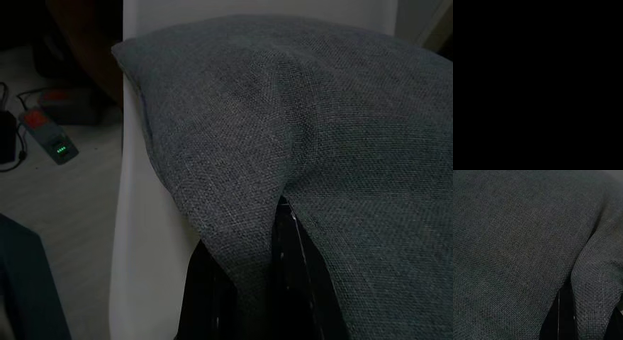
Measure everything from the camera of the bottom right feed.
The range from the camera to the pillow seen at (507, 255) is ten centimetres.
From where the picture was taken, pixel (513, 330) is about eight centimetres away.
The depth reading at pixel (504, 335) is eight centimetres.
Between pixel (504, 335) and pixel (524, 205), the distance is seven centimetres.
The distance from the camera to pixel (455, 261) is ten centimetres.
